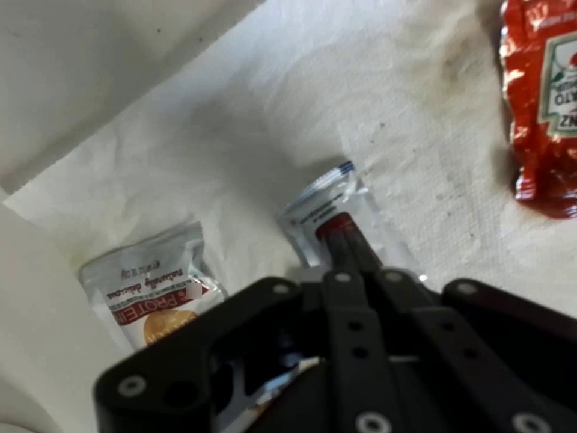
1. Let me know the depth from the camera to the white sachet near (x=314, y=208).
17.7 centimeters.
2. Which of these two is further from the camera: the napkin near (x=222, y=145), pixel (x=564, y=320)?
The napkin near (x=222, y=145).
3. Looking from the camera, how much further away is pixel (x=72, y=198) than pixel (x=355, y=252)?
4.5 centimeters.
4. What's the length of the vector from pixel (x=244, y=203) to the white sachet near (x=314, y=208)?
3.0 centimeters.
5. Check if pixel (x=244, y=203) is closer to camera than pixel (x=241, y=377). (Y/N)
N.
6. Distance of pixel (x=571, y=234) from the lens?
17.3 centimeters.
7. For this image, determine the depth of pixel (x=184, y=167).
18.4 centimeters.
